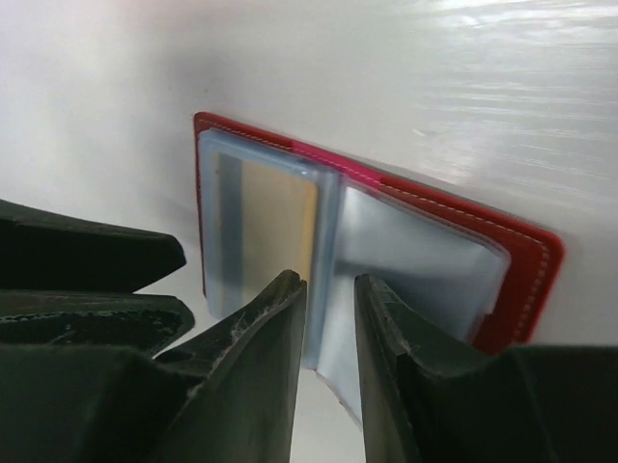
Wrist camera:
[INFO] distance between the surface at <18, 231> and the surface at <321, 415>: 0.16 m.
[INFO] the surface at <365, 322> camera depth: 0.11 m.
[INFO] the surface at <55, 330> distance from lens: 0.14 m.
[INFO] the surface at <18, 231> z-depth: 0.17 m.
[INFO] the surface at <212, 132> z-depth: 0.18 m.
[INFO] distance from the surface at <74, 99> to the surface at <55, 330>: 0.20 m.
